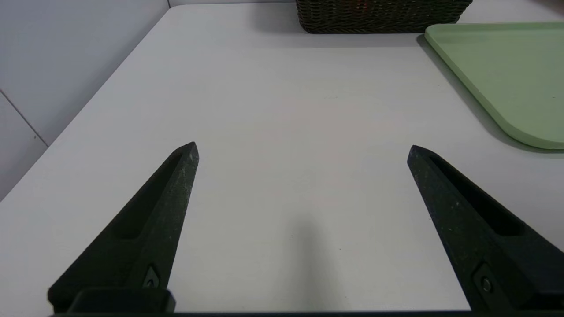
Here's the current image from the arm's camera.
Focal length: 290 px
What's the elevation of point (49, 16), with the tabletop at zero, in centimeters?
~8.0 centimeters.
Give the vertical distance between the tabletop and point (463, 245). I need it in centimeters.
~9.5 centimeters.
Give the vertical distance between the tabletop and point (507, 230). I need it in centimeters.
~10.4 centimeters.
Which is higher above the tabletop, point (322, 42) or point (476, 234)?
Point (476, 234).
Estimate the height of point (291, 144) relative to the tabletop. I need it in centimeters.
~0.0 centimeters.
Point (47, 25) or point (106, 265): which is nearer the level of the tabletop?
Point (47, 25).
